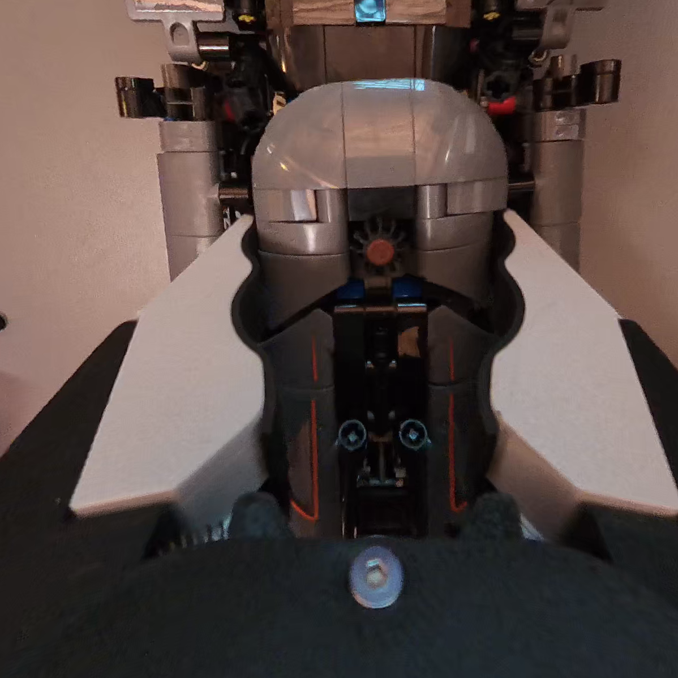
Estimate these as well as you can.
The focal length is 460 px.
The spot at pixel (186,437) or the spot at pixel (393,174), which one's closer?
The spot at pixel (186,437).
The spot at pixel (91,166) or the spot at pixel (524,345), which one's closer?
The spot at pixel (524,345).
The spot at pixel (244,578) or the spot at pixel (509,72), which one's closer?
The spot at pixel (244,578).
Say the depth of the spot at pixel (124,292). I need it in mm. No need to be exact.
196 millimetres.
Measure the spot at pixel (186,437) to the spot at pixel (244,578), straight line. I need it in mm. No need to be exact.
25 millimetres.
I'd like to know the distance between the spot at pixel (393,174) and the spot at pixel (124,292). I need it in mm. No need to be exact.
140 millimetres.
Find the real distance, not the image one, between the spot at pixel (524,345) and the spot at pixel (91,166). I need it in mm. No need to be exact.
170 millimetres.
